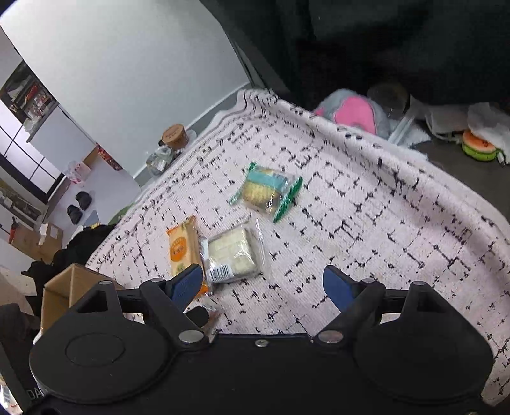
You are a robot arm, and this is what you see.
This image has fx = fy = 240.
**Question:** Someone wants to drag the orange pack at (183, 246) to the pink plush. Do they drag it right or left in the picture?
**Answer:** right

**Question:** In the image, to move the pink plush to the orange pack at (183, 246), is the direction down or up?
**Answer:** down

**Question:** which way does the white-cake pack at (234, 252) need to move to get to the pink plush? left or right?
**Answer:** right

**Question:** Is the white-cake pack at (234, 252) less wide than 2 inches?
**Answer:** no

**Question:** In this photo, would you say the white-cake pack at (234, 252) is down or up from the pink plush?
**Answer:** down

